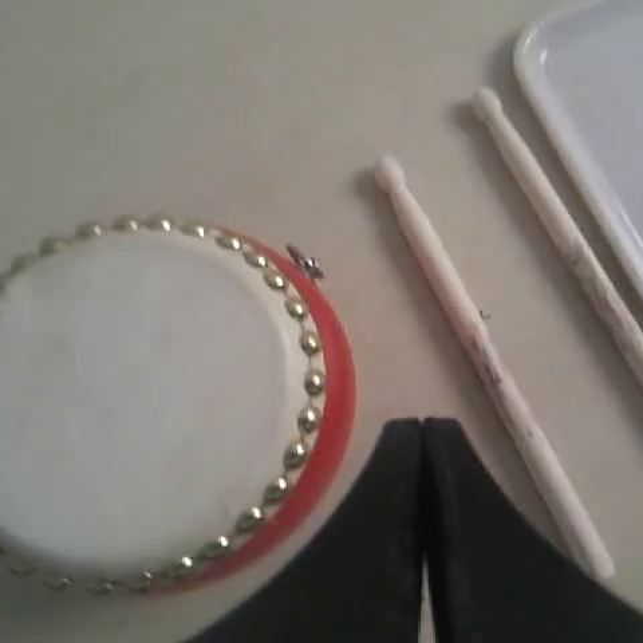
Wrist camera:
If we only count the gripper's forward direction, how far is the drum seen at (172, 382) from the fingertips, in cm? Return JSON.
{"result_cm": 8.1}
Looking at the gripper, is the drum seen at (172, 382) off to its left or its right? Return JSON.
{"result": "left"}
